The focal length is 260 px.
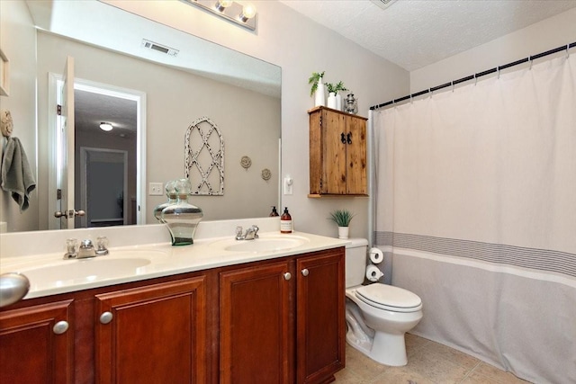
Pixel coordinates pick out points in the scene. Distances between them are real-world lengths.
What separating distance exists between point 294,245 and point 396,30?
6.53 feet

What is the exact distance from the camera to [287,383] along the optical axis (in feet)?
4.12

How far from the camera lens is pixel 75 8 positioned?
1.26 metres

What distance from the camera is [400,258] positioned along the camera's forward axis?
227 centimetres

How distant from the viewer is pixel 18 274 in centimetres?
37

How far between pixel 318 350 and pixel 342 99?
1.89 m

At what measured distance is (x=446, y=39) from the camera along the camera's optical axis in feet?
7.57

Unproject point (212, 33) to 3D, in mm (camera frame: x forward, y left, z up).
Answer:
(1639, 466, 982)

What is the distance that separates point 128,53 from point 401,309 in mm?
2112

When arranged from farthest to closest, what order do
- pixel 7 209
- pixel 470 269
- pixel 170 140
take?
1. pixel 470 269
2. pixel 170 140
3. pixel 7 209

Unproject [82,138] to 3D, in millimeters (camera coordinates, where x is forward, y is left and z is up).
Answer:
(1255, 976, 252)

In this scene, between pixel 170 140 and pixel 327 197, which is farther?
pixel 327 197

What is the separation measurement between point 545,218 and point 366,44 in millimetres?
1909

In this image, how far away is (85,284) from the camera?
80 cm

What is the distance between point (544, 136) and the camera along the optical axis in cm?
159

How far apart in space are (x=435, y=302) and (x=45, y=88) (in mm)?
2742

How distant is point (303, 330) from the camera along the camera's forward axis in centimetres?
132

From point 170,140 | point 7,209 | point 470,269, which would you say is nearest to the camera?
point 7,209

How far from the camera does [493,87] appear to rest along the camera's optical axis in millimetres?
1792

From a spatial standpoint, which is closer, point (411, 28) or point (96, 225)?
point (96, 225)

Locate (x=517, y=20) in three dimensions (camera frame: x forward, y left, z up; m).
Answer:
(2.04, -1.78, 1.33)

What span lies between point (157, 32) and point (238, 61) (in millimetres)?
485

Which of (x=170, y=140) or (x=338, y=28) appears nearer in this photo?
(x=170, y=140)
